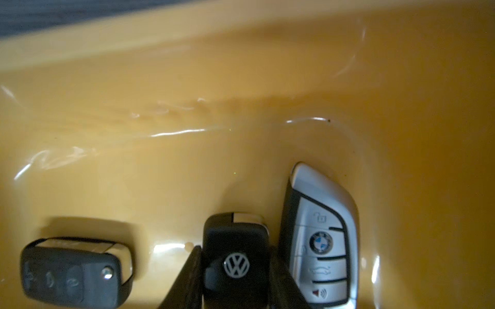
If I'm the end effector, what's the offset to the car key at 237,235 from my fingertips?
(A) left by 2mm, up by 24mm, back by 9mm (B) left by 2mm, down by 24mm, back by 9mm
A
